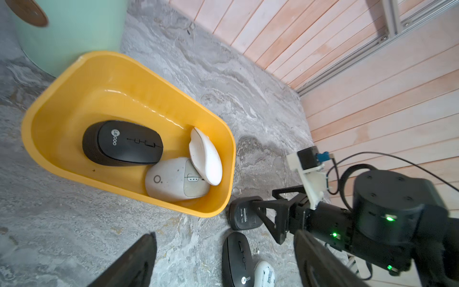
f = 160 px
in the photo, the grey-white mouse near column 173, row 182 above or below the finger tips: above
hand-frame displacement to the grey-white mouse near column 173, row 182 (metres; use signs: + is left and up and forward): [0.075, -0.061, 0.125]
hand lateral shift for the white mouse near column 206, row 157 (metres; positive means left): 0.030
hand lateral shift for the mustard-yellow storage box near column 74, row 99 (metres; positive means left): 0.189
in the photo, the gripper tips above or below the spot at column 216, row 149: below
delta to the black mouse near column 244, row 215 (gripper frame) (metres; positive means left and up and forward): [-0.037, -0.163, 0.158]
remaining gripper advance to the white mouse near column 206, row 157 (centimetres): 15.5
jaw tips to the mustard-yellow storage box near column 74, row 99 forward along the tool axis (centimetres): 14.2
